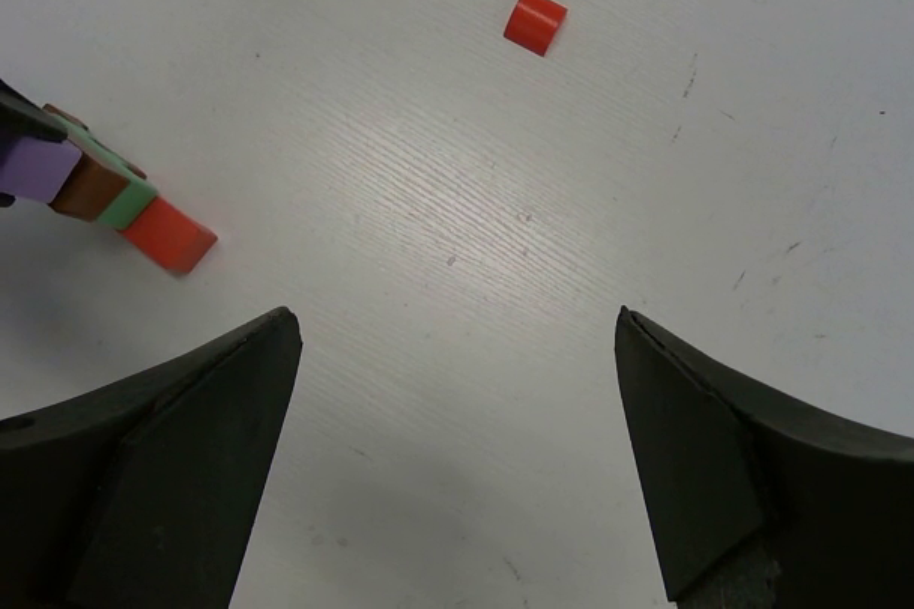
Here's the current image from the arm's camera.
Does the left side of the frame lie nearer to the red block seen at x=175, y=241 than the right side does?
Yes
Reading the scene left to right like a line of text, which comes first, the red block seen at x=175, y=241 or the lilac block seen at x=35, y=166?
The lilac block
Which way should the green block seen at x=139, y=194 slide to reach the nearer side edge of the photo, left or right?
Left
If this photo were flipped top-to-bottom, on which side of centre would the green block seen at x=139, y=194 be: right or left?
Left
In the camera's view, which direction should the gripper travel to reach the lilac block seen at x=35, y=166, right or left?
Left
